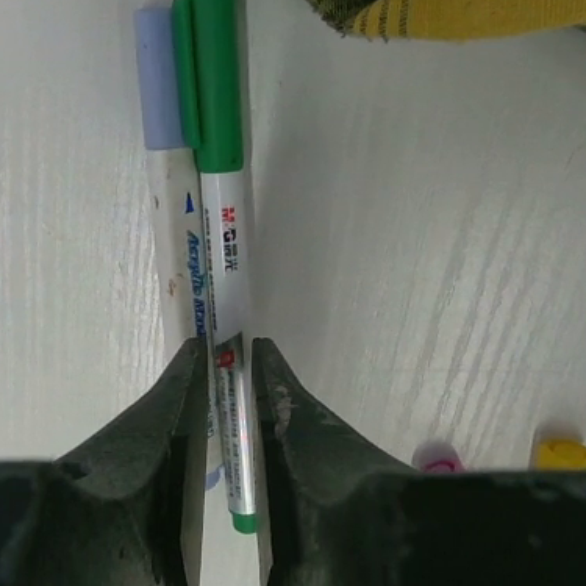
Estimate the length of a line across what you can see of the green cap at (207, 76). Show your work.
Physical size ≈ 1.3 cm
Endpoints: (177, 78), (238, 75)
Apparent size = sqrt((238 - 177)^2 + (78 - 75)^2) = 61 px
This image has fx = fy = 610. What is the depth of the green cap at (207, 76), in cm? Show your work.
Distance = focal length * physical size / apparent size = 610 * 1.3 / 61 = 13.0 cm
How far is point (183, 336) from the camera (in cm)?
14.9
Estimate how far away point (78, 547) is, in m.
0.039
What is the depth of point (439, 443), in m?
0.161
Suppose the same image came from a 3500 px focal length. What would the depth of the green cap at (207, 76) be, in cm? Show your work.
Distance = focal length * physical size / apparent size = 3500 * 1.3 / 61 = 74.6 cm
